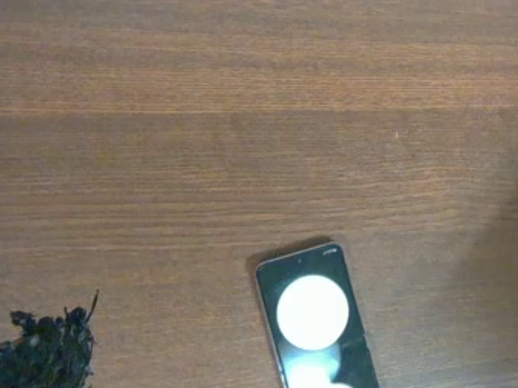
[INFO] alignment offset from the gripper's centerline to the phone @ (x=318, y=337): Left: 0.009 m; down: 0.210 m.
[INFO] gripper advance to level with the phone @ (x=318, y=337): 0.223 m.
